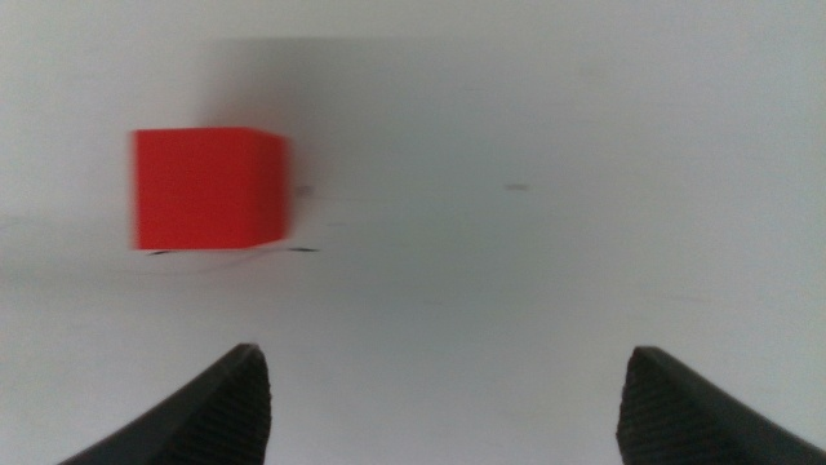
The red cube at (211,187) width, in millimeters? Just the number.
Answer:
48
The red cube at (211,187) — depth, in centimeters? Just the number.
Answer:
23.4
